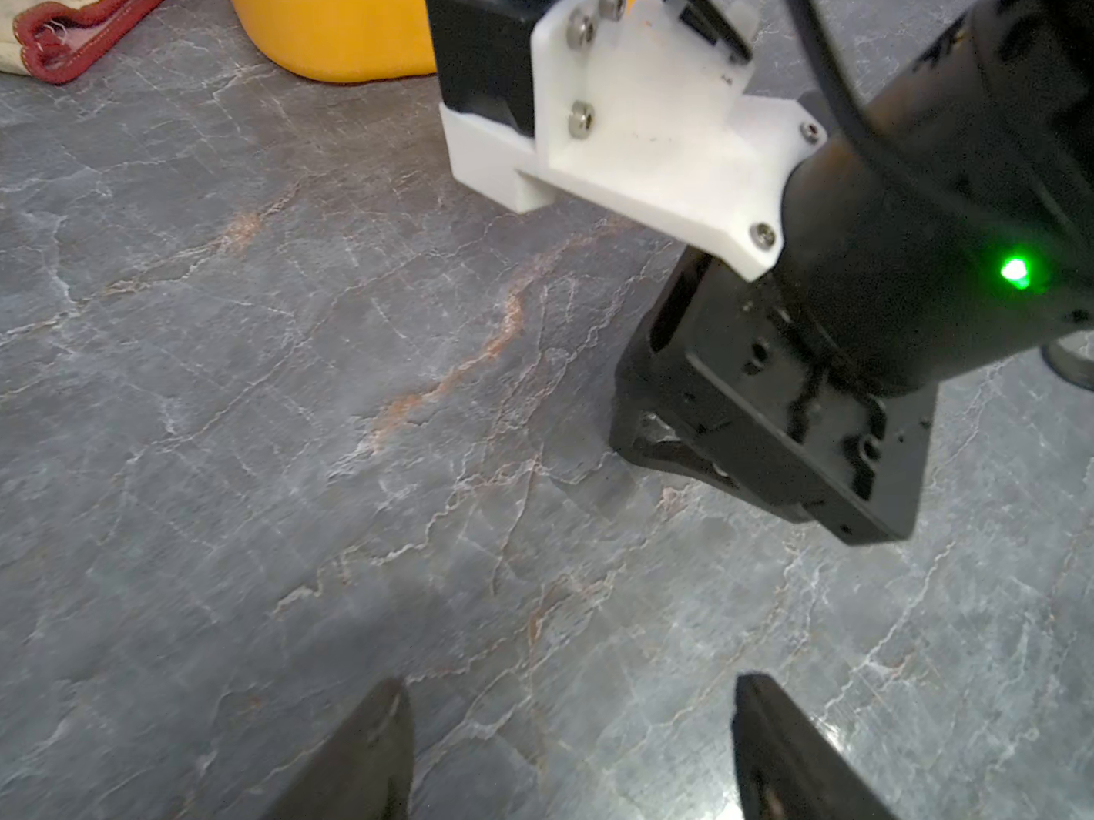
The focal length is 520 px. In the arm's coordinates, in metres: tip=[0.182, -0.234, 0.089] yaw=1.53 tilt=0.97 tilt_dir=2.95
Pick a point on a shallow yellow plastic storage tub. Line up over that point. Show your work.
Shallow yellow plastic storage tub: pixel (332, 12)
Spot straight below the gripper: (512, 701)
Error right in the picture ≈ -0.094 m
Error up in the picture ≈ 0.239 m
Picture right, in the arm's axes = (cos(yaw), sin(yaw)) = (cos(1.53), sin(1.53)) = (0.041, 0.999)
Picture up, in the arm's axes = (-sin(yaw), cos(yaw)) = (-0.999, 0.041)
Move = error right × picture right + error up × picture up = -0.094 × (0.041, 0.999) + 0.239 × (-0.999, 0.041) = (-0.243, -0.084) m
New position = tip + move = (0.182, -0.234) + (-0.243, -0.084) = (-0.061, -0.318) m
Distance to move = √((-0.243)² + (-0.084)²) = 0.257 m
Already lined up (within 0.02 m)? 0.257 ≥ 0.02, so no
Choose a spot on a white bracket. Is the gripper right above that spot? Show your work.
White bracket: pixel (686, 156)
Spot straight below the gripper: (512, 701)
Error right in the picture ≈ 0.018 m
Error up in the picture ≈ 0.097 m
Picture right, in the arm's axes = (cos(yaw), sin(yaw)) = (cos(1.53), sin(1.53)) = (0.041, 0.999)
Picture up, in the arm's axes = (-sin(yaw), cos(yaw)) = (-0.999, 0.041)
Move = error right × picture right + error up × picture up = 0.018 × (0.041, 0.999) + 0.097 × (-0.999, 0.041) = (-0.096, 0.022) m
New position = tip + move = (0.182, -0.234) + (-0.096, 0.022) = (0.086, -0.212) m
Distance to move = √((-0.096)² + 0.022²) = 0.098 m
Lined up (within 0.02 m)? 0.098 ≥ 0.02, so no
